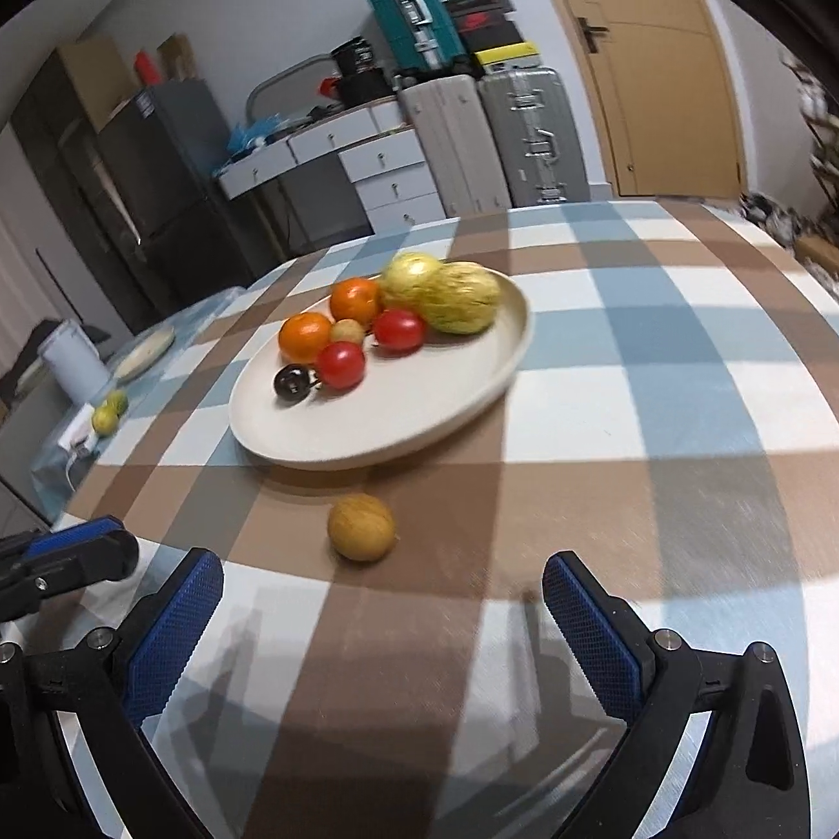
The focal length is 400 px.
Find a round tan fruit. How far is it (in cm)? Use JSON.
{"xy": [361, 526], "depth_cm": 15.6}
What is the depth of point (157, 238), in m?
2.064
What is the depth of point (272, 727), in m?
0.125
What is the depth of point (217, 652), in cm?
15.8
